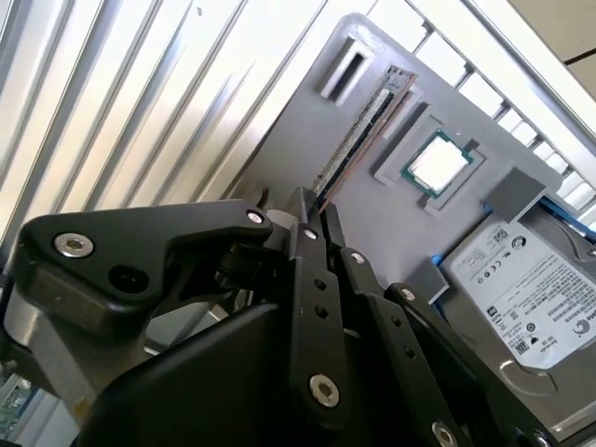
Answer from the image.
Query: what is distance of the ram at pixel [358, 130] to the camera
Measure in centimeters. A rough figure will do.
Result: ~14 centimeters
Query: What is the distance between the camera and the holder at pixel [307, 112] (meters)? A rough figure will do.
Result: ~0.24 meters
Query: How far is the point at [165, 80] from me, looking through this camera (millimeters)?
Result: ~233 millimeters
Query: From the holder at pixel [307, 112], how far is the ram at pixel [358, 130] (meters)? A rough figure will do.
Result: ~0.11 meters
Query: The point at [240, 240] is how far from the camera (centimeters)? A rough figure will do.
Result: ~10 centimeters
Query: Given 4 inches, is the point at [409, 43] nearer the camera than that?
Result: no
